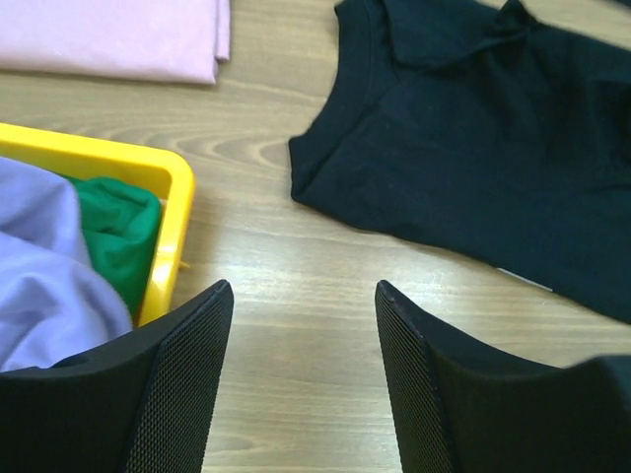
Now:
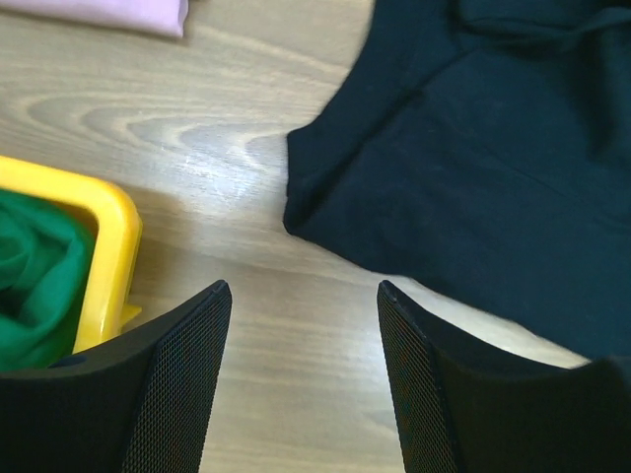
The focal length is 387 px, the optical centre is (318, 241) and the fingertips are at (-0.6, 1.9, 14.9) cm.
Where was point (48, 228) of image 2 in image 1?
[133, 194]
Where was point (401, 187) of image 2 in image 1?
[372, 165]
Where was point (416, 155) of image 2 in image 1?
[379, 143]
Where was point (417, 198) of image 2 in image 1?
[384, 171]
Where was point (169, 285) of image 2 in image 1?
[207, 253]
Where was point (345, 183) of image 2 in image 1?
[332, 163]
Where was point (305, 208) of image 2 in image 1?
[305, 183]
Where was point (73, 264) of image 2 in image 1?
[152, 211]
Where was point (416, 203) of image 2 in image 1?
[383, 174]
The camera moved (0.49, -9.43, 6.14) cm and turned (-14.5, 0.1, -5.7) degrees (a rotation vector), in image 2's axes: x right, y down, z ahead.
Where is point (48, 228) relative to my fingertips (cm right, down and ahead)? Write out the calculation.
Same point in image 1: (133, 194)
Lens distortion: small
Without the rotation = (133, 194) rotated by (14.5, -0.1, 5.7) degrees = (130, 69)
Shift in y = 69 − 228 = -159 px
Pixels from centre = 69 − 241 = -172 px
Depth = (focal length × move down − pixels from centre × move ahead) ÷ shift = (387 × (-9.43) − (-172) × 6.14) ÷ (-159) = (-3649.41 − (-1056.08)) ÷ (-159) = -2593.33 ÷ (-159) = 16.3 cm
Right of the camera = (x − centre x) × depth ÷ focal length = (48 − 318) × 16.3 ÷ 387 = -11.4 cm
Down from the camera = (y − centre y) × depth ÷ focal length = (228 − 241) × 16.3 ÷ 387 = -0.5 cm
Offset = (right, down, depth) − fingertips = (-11.4, -0.5, 16.3) − (-0.6, 1.9, 14.9) = (-10.8, -2.4, 1.4) cm
Between the fingers? no
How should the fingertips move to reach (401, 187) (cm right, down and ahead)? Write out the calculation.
Same point in image 1: (372, 165)
Lens distortion: small
Without the rotation = (372, 165) rotated by (14.5, -0.1, 5.7) degrees = (389, 62)
Shift in y = 62 − 187 = -125 px
Pixels from centre = 62 − 241 = -179 px
Depth = (focal length × move down − pixels from centre × move ahead) ÷ shift = (387 × (-9.43) − (-179) × 6.14) ÷ (-125) = (-3649.41 − (-1099.06)) ÷ (-125) = -2550.35 ÷ (-125) = 20.4 cm
Right of the camera = (x − centre x) × depth ÷ focal length = (401 − 318) × 20.4 ÷ 387 = 4.4 cm
Down from the camera = (y − centre y) × depth ÷ focal length = (187 − 241) × 20.4 ÷ 387 = -2.8 cm
Offset = (right, down, depth) − fingertips = (4.4, -2.8, 20.4) − (-0.6, 1.9, 14.9) = (5.0, -4.7, 5.5) cm
Between the fingers? no
